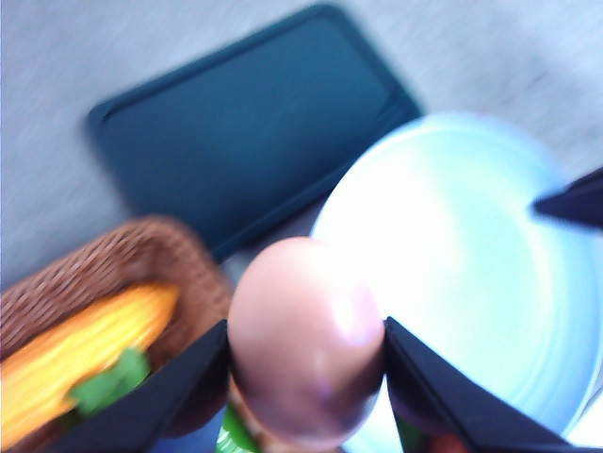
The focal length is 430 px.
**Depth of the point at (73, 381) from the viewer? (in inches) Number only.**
9.9

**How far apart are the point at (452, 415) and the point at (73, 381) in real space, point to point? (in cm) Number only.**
24.6

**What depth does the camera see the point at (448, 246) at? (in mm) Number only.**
263

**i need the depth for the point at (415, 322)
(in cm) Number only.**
25.1

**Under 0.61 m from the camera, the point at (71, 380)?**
yes

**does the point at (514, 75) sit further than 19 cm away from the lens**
yes

